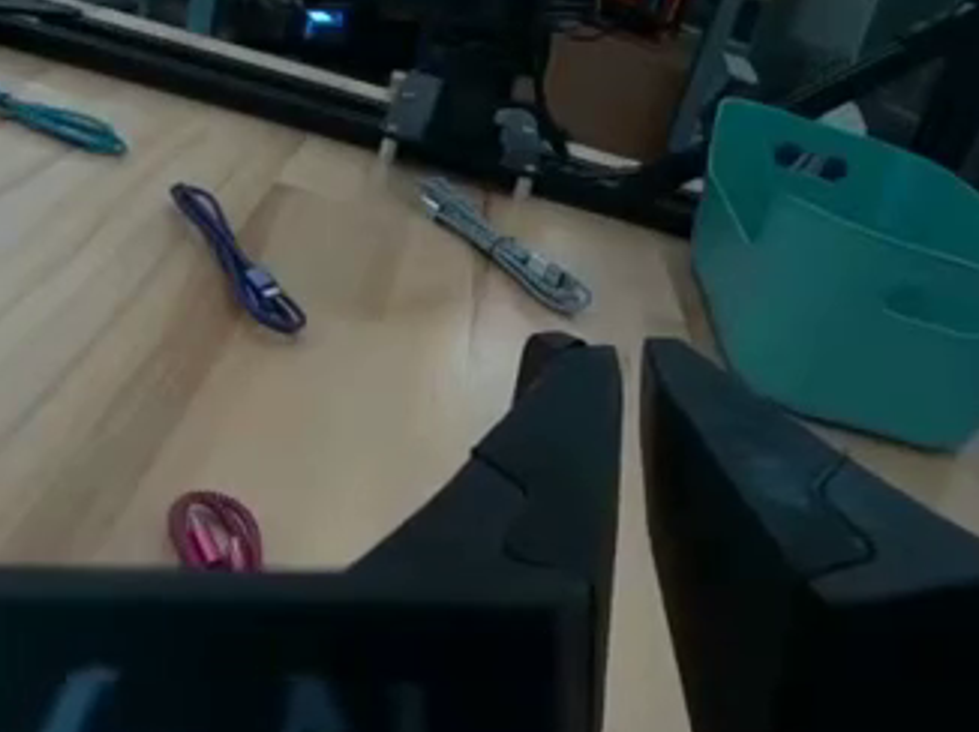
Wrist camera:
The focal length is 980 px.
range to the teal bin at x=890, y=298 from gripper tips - 43.1 centimetres.
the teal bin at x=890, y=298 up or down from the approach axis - Down.
